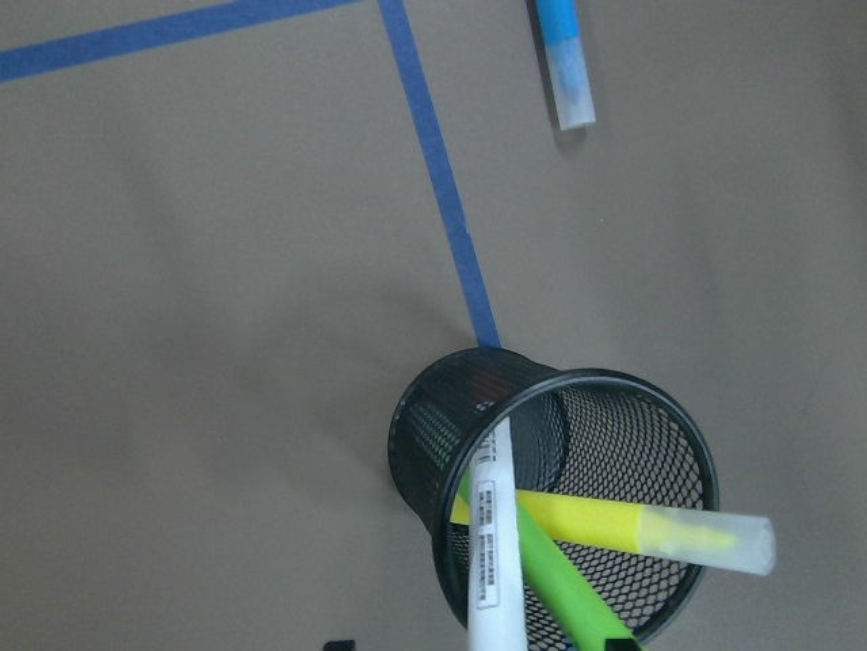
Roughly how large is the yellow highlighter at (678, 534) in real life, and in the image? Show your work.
Physical span ≈ 7.3 cm
Edge pixels: (534, 517), (776, 547)
Span in pixels = √((776 - 534)² + (547 - 517)²) = 244 px
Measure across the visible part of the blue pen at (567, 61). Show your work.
Physical span ≈ 1.5 cm
Edge pixels: (549, 65), (585, 58)
Span in pixels = √((585 - 549)² + (65 - 58)²) = 37 px
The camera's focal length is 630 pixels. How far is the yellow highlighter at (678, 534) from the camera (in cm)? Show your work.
Distance = focal length · physical span / span in pixels = 630 · 7.3 / 244 = 18.8 cm
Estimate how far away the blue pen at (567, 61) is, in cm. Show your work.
Distance = focal length · physical span / span in pixels = 630 · 1.5 / 37 = 25.5 cm
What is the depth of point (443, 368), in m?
0.26
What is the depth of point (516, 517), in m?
0.20
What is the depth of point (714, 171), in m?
0.29
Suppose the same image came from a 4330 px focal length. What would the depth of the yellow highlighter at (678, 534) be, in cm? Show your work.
Distance = focal length · physical span / span in pixels = 4330 · 7.3 / 244 = 129.5 cm
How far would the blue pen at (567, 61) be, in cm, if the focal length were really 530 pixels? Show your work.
Distance = focal length · physical span / span in pixels = 530 · 1.5 / 37 = 21.5 cm
